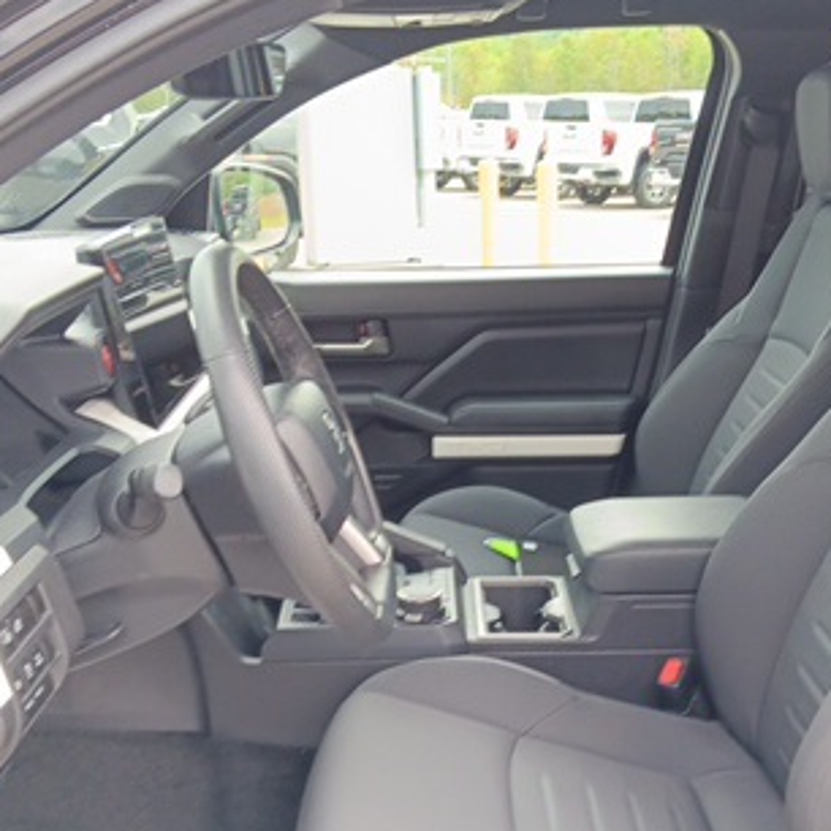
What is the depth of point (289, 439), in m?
1.118
